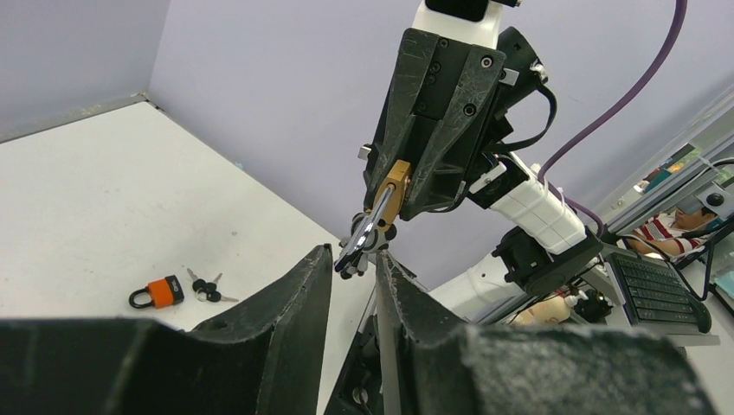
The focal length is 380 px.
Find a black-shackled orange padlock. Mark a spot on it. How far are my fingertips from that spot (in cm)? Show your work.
Where the fingertips would meet: at (351, 254), depth ≈ 14.9 cm
Black-shackled orange padlock: at (164, 290), depth ≈ 58.2 cm
Forward = object depth - fingertip depth = 58.2 - 14.9 = 43.3 cm
Right of the fingertips ≈ -30.9 cm
Down from the fingertips ≈ 10.5 cm
Distance = √(forward² + right² + down²) = √(43.3² + (-30.9)² + 10.5²) = 54.2 cm
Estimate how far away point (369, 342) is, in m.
0.720
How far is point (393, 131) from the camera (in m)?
0.216
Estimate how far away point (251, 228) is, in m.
0.796
